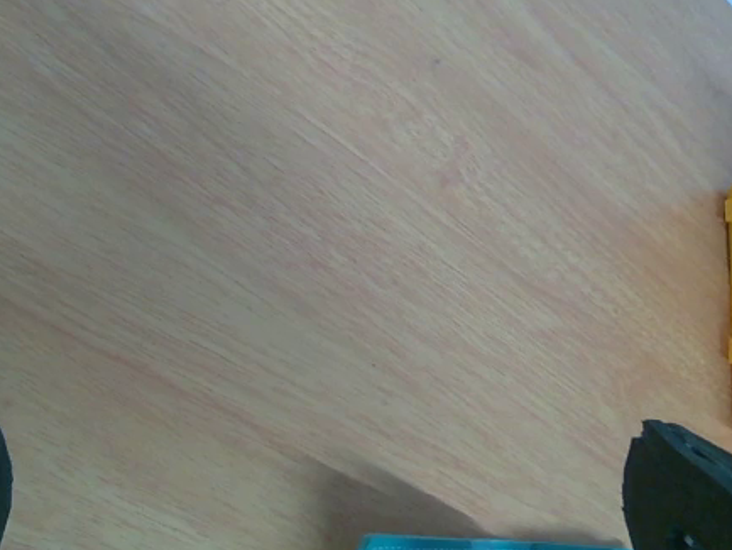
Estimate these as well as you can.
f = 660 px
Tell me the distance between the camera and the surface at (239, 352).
202 millimetres or so.
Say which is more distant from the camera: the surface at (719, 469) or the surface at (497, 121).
Farther: the surface at (497, 121)
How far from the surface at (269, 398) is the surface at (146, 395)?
That's roughly 39 millimetres.
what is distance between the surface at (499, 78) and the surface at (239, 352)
Somewhere around 192 millimetres.
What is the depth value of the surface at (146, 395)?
The camera is 183 millimetres from the surface at (146, 395).
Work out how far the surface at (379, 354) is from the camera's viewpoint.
Somewhere near 235 millimetres.
